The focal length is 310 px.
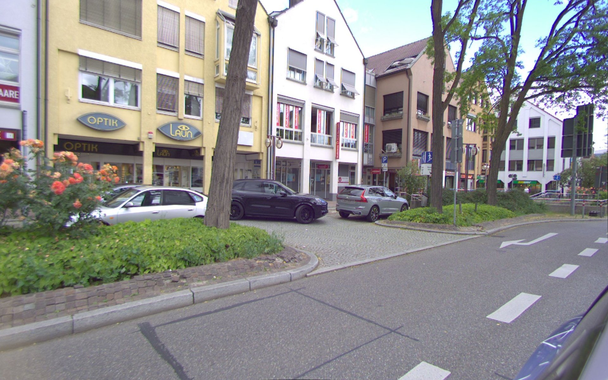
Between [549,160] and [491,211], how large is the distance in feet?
148

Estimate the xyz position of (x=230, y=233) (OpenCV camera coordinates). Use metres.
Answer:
(-1.33, 0.86, 5.99)

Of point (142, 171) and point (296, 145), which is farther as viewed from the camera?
point (296, 145)

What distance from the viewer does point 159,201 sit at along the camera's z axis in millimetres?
8605

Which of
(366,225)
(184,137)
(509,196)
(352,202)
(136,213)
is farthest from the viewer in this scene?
(509,196)

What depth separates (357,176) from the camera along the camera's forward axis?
26998 millimetres

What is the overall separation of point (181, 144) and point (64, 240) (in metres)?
13.5

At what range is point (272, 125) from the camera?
20.9 m

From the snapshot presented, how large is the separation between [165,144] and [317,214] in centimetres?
1007

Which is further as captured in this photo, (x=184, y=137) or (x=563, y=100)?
(x=563, y=100)

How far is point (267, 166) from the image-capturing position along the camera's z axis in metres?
20.6

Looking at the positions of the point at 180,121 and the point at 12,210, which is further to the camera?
the point at 180,121

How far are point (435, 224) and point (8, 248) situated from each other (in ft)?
37.7

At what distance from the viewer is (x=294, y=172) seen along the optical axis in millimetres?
26003

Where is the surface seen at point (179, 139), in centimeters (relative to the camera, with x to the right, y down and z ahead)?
(-651, -242, 1700)

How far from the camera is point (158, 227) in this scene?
5.73 meters

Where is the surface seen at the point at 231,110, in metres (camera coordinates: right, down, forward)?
(-1.48, -1.57, 6.81)

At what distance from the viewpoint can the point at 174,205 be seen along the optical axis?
8.86 m

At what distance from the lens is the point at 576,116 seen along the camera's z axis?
1874 cm

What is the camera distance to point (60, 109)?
13620mm

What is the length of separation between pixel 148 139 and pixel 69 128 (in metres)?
3.22

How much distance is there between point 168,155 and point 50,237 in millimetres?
15253

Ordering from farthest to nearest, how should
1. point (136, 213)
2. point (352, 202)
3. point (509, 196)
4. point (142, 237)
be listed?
1. point (509, 196)
2. point (352, 202)
3. point (136, 213)
4. point (142, 237)
